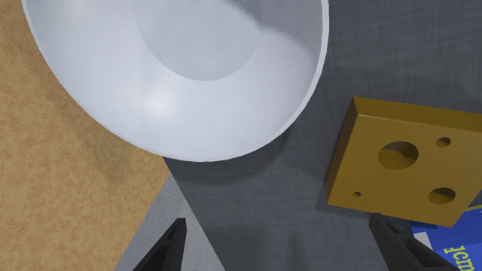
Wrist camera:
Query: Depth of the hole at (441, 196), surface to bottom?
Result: 9 millimeters.
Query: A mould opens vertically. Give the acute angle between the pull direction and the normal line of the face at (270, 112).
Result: 60°.
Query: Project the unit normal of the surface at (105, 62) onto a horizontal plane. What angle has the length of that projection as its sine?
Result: 47°.
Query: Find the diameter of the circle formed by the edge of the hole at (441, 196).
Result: 15 millimeters.
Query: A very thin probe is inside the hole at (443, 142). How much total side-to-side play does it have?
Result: 8 millimeters.
